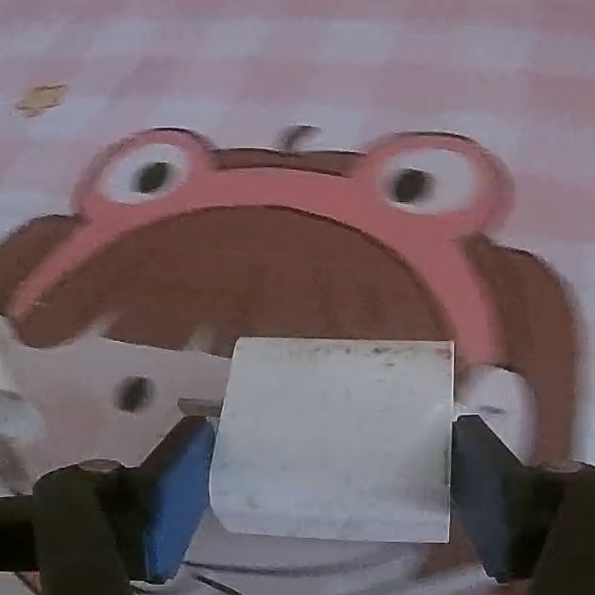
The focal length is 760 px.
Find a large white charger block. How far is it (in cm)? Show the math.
Position in the image: (332, 436)
Edges: (328, 539), (336, 340)
Size in pixels = sqrt((336 - 328)**2 + (539 - 340)**2) = 199 px
True size ~ 3.9 cm
Depth = focal length * true size / size in pixels = 760 * 3.9 / 199 = 14.9 cm
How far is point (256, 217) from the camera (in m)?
0.238
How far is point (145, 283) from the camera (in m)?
0.227
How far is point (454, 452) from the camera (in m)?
0.130
